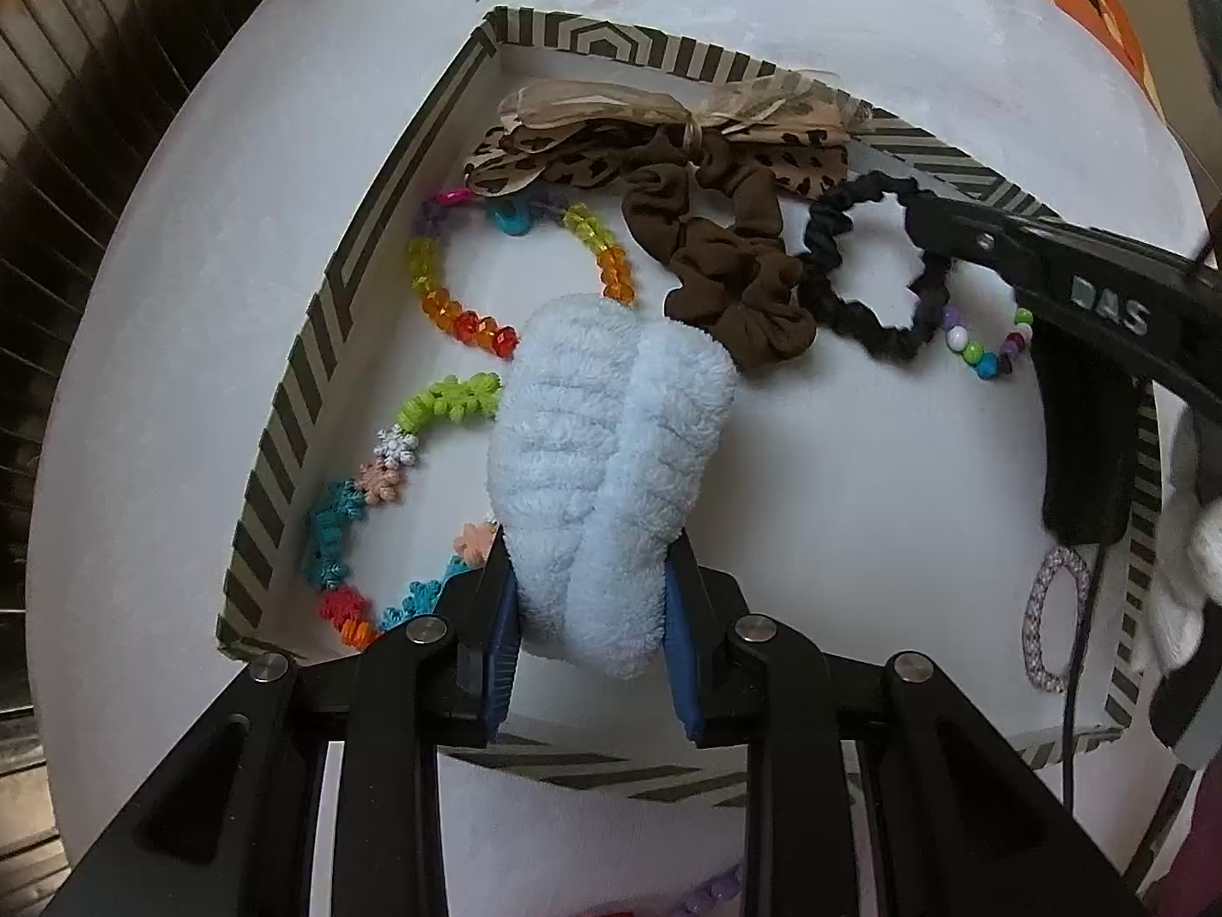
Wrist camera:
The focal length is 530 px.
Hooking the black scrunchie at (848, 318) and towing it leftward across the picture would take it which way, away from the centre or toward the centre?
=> toward the centre
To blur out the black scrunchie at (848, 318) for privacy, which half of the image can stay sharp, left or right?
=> left
